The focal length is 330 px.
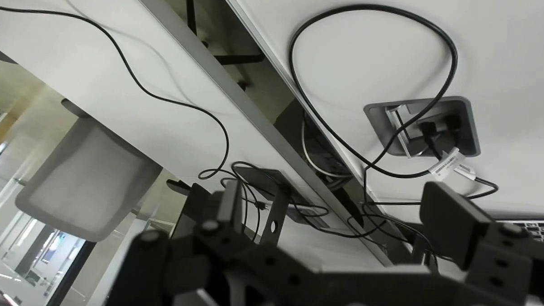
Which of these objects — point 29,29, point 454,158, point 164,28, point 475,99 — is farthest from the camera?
point 29,29

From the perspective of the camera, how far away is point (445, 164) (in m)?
0.510

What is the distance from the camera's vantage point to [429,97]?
0.483 meters

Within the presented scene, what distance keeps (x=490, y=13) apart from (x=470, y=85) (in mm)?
109

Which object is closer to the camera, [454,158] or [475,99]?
[475,99]

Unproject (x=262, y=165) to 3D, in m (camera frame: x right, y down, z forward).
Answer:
(-0.026, 0.034, 0.908)

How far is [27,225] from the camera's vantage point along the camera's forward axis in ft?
17.049

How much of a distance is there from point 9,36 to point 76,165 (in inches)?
28.85

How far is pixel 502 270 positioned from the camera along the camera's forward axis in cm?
9.0

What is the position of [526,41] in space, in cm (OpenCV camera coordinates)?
(28.0, -12.4, 37.0)

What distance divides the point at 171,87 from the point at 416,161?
536 mm

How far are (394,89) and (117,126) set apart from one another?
3.004 ft

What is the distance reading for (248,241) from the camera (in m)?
0.106

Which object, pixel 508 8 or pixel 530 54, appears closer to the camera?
pixel 508 8

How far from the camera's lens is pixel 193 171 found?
1.176m

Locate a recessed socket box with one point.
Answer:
(467,127)

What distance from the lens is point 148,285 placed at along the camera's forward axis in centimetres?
8.5

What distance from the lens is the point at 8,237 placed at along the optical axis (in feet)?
16.447
